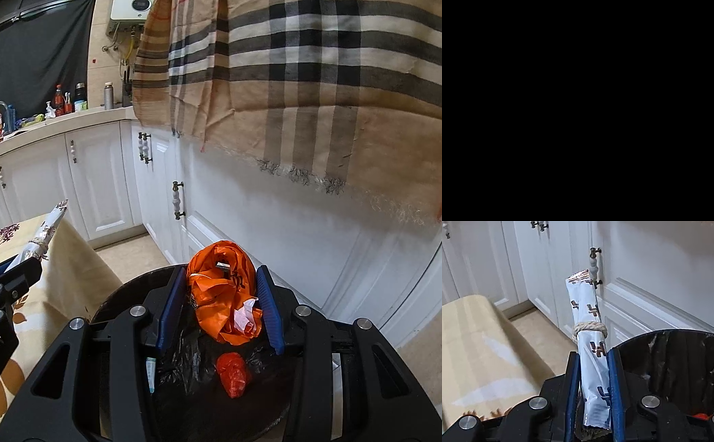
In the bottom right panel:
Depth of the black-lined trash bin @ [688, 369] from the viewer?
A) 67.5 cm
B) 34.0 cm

B

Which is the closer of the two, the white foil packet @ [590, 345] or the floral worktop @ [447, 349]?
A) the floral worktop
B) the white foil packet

B

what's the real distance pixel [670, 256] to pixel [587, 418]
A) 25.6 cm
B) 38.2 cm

B

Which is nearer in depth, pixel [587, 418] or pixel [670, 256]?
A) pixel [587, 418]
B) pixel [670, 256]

A

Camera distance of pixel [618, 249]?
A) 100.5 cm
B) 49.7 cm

B

